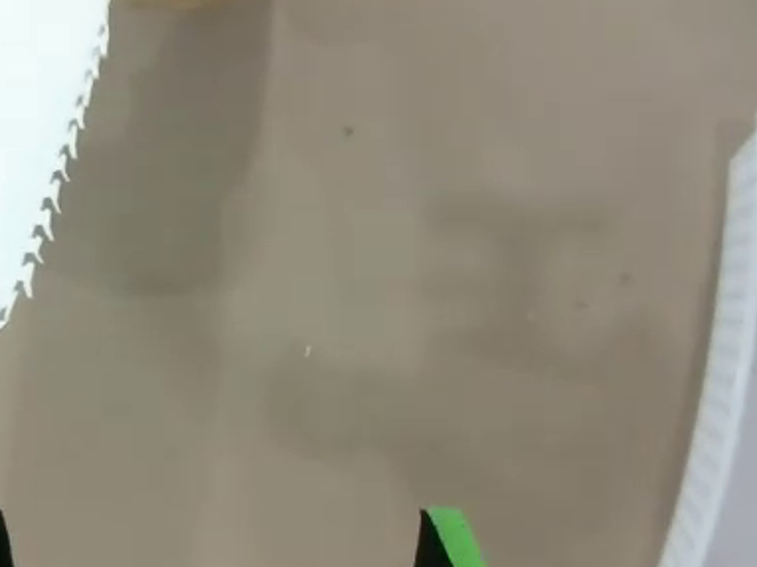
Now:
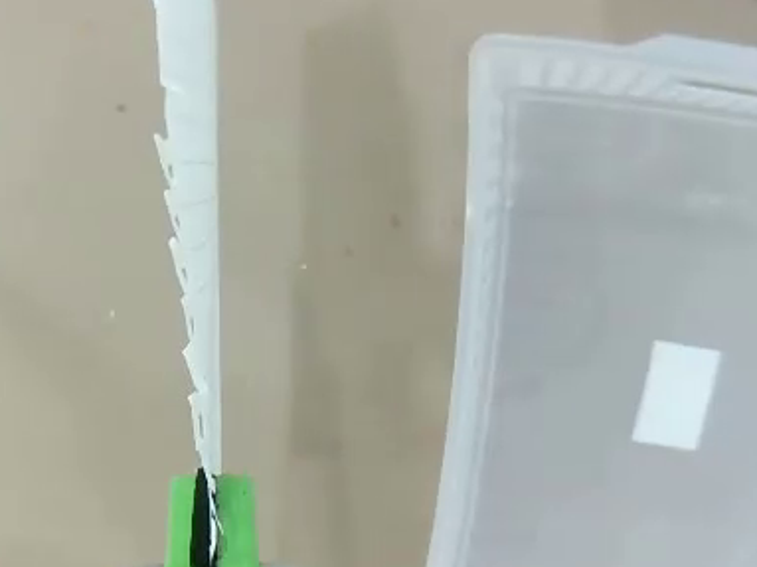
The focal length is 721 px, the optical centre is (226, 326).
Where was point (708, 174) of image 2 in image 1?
out of view
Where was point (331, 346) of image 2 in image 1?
[547, 403]
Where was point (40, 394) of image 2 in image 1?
[197, 436]
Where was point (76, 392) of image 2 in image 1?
[244, 437]
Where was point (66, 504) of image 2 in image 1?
[203, 564]
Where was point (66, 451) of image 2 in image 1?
[217, 503]
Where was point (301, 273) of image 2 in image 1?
[527, 325]
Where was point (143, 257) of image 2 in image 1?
[352, 294]
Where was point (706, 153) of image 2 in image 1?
out of view
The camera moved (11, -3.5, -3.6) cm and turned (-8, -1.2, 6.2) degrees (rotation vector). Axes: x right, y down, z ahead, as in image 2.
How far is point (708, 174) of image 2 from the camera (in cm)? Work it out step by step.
Same point in image 1: out of view, so can't triangulate
Estimated depth ≈ 26.6 cm
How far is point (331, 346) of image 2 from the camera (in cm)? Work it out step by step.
Same point in image 1: (547, 403)
Lens distortion: too large to triangulate
Estimated depth ≈ 35.5 cm
